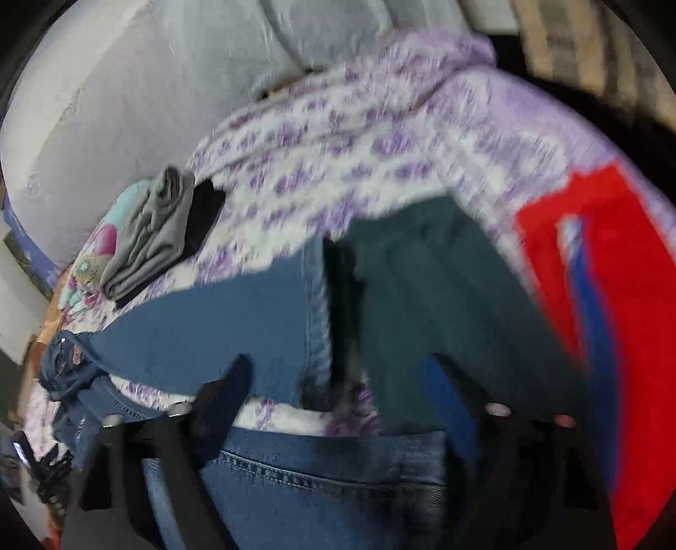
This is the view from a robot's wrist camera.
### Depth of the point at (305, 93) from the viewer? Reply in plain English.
Its depth is about 445 millimeters.

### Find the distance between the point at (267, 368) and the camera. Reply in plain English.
156 millimeters.

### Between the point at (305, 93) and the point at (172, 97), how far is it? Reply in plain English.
My estimate is 390 millimeters.

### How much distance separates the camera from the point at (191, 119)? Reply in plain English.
509 millimeters.

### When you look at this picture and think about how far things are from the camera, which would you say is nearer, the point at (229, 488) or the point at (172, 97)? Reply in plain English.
Pretty sure it's the point at (229, 488).

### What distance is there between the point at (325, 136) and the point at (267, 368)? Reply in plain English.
~395 millimeters

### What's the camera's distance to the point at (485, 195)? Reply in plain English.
Close to 198 millimeters.

